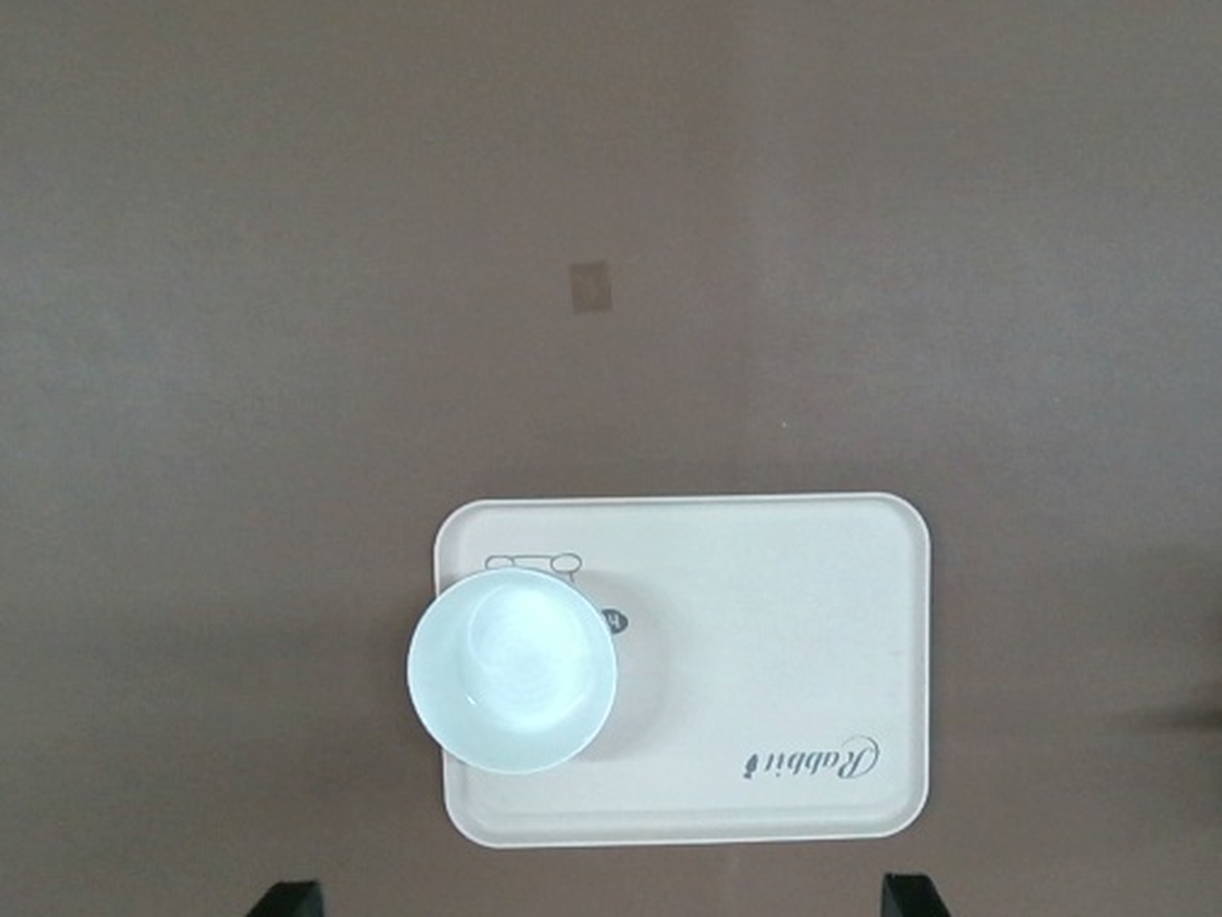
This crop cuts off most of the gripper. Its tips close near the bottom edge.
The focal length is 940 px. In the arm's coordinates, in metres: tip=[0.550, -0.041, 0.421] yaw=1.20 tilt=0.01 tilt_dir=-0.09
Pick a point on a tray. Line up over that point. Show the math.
Tray: at (769, 614)
Where the gripper would land: (648, 570)
Gap right in the image ≈ 0.075 m
Gap up in the image ≈ -0.029 m
Image right, in the arm's axes = (cos(yaw), sin(yaw)) = (cos(1.20), sin(1.20)) = (0.362, 0.932)
Image up, in the arm's axes = (-sin(yaw), cos(yaw)) = (-0.932, 0.362)
Move = gap right * image right + gap up * image up = 0.075 * (0.362, 0.932) + (-0.029) * (-0.932, 0.362) = (0.054, 0.059) m
New position = tip + move = (0.550, -0.041) + (0.054, 0.059) = (0.604, 0.018) m
Length of the move = sqrt(0.054^2 + 0.059^2) = 0.080 m
Already lined up (within 0.02 m)? 0.080 >= 0.02, so no
